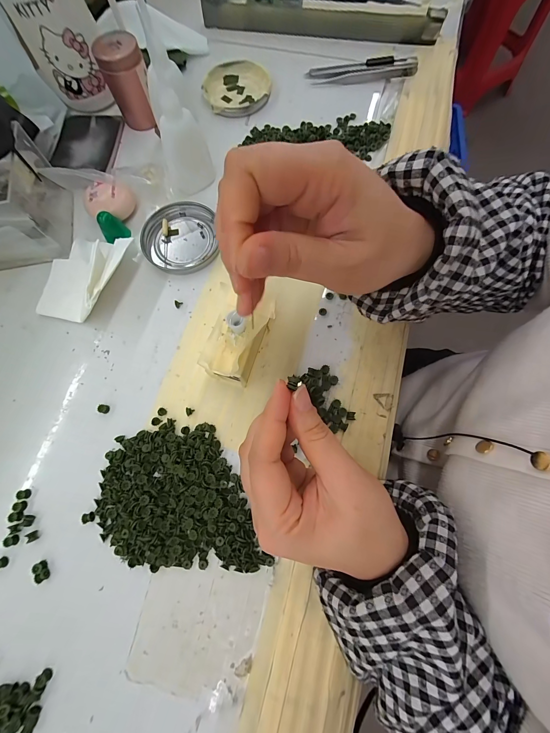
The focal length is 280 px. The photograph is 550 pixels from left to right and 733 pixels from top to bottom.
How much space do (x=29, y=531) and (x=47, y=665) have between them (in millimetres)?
90

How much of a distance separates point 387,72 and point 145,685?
625 mm

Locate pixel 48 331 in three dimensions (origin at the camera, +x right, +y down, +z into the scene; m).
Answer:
(-0.212, -0.033, 0.267)

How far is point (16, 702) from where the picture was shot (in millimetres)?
188

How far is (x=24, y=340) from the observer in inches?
10.45

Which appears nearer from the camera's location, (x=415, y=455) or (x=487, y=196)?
(x=487, y=196)

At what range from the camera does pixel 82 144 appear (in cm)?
32.1

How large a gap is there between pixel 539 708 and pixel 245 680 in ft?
0.54

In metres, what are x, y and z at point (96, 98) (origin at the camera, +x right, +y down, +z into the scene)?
(-0.203, -0.305, 0.324)

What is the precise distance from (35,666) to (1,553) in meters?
0.08

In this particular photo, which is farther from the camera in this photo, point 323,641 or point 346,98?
point 346,98

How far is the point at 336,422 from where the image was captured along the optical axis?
234mm

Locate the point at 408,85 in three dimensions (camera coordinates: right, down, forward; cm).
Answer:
(15.7, -32.9, 33.4)

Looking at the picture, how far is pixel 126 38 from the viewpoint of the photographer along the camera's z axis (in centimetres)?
27.4

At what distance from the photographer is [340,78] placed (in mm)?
341

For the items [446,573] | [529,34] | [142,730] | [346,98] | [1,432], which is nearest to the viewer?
[446,573]

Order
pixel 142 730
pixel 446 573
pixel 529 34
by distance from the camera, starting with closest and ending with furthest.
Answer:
pixel 446 573 < pixel 142 730 < pixel 529 34

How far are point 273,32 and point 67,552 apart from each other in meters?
0.62

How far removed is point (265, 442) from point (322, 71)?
448 mm

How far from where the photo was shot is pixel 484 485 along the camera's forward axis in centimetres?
19.1

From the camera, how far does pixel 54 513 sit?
0.23 meters

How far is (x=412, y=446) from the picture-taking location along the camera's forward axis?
0.29m

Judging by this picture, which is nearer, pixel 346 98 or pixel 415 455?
pixel 415 455
